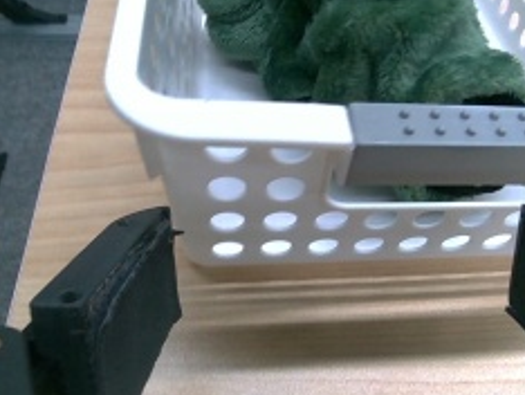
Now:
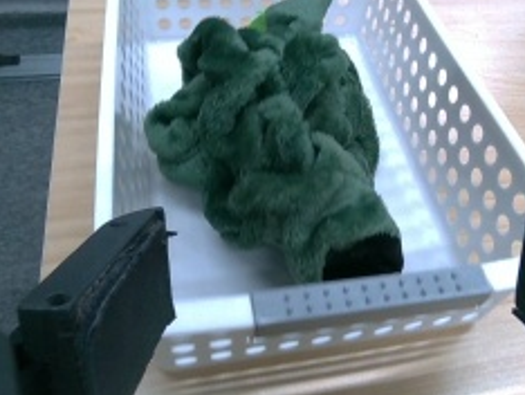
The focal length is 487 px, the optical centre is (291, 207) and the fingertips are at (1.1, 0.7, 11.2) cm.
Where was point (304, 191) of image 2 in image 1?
[416, 11]
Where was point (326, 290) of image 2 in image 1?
[464, 113]
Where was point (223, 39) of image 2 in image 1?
out of view
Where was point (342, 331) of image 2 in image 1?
[445, 231]
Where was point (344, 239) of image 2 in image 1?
[466, 88]
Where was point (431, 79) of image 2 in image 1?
out of view
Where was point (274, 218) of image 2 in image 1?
[366, 63]
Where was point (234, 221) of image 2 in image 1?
[305, 79]
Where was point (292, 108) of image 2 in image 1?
out of view
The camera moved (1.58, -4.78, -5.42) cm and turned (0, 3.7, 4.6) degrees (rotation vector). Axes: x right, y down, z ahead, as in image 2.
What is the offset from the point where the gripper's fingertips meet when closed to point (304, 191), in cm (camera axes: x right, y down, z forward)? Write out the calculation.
Match in image 1: (416, 11)
Lens distortion: small
With the camera's turn undone = (416, 11) rotated by (0, -3.7, -4.6) degrees = (367, 6)
Disparity in y = 6 − 191 = -185 px
Pixels from centre = 6 − 207 = -201 px
Depth = (focal length × move down − pixels from centre × move ahead) ÷ disparity = (487 × (-4.78) − (-201) × (-5.42)) ÷ (-185) = (-2327.86 − 1089.42) ÷ (-185) = -3417.28 ÷ (-185) = 18.5 cm
Right of the camera = (x − centre x) × depth ÷ focal length = (304 − 291) × 18.5 ÷ 487 = 0.5 cm
Down from the camera = (y − centre y) × depth ÷ focal length = (191 − 207) × 18.5 ÷ 487 = -0.6 cm
Offset = (right, down, depth) − fingertips = (0.5, -0.6, 18.5) − (1.1, 0.7, 11.2) = (-0.6, -1.3, 7.3) cm
Is that point where the fingertips would close? no
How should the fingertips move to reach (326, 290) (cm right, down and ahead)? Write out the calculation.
Match in image 1: (464, 113)
Lens distortion: small
With the camera's turn undone = (464, 113) rotated by (0, -3.7, -4.6) degrees = (422, 103)
Disparity in y = 103 − 290 = -187 px
Pixels from centre = 103 − 207 = -104 px
Depth = (focal length × move down − pixels from centre × move ahead) ÷ disparity = (487 × (-4.78) − (-104) × (-5.42)) ÷ (-187) = (-2327.86 − 563.68) ÷ (-187) = -2891.54 ÷ (-187) = 15.5 cm
Right of the camera = (x − centre x) × depth ÷ focal length = (326 − 291) × 15.5 ÷ 487 = 1.1 cm
Down from the camera = (y − centre y) × depth ÷ focal length = (290 − 207) × 15.5 ÷ 487 = 2.6 cm
Offset = (right, down, depth) − fingertips = (1.1, 2.6, 15.5) − (1.1, 0.7, 11.2) = (0.0, 1.9, 4.3) cm
Is that point where the fingertips would close? no
